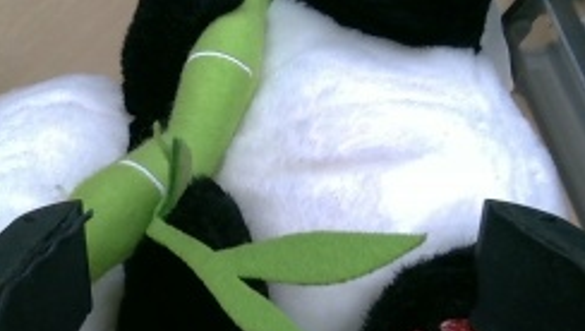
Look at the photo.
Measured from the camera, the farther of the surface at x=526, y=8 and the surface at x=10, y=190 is the surface at x=526, y=8.
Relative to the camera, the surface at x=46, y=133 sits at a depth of 14 centimeters.
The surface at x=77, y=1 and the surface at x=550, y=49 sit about 15 centimeters from each other.
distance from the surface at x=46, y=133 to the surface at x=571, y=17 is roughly 16 centimeters
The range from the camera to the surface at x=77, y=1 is 17 centimeters.
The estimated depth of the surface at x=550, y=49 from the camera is 17 centimeters.
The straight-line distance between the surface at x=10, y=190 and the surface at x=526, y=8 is 16 centimeters.
